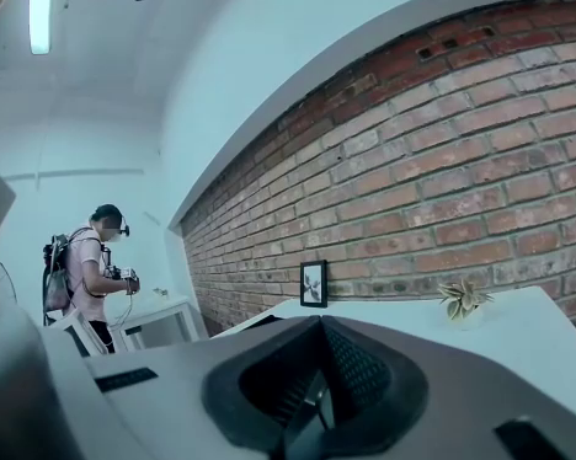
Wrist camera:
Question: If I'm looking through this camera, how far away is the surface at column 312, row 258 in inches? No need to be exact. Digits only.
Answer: 25

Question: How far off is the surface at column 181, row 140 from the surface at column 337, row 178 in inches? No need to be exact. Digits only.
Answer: 51

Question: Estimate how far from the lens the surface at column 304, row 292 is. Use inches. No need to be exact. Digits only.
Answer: 24

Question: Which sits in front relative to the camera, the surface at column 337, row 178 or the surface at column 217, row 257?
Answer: surface at column 337, row 178

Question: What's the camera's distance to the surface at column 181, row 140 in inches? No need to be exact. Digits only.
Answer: 49

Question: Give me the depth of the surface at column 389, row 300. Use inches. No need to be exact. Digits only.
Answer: 17

